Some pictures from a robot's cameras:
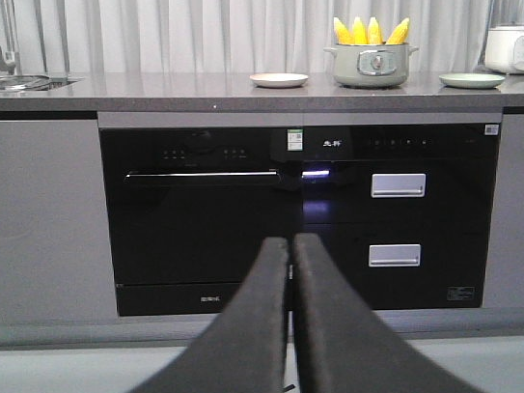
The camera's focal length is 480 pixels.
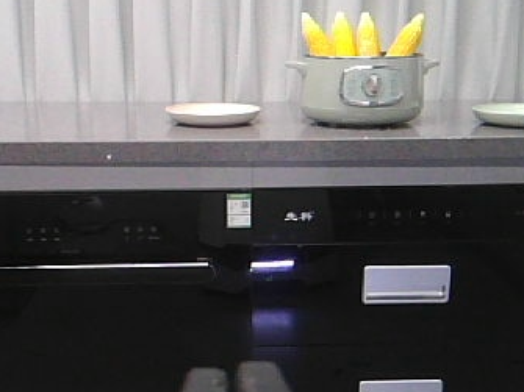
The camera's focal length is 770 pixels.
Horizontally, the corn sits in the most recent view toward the right.
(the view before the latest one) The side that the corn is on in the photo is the right.
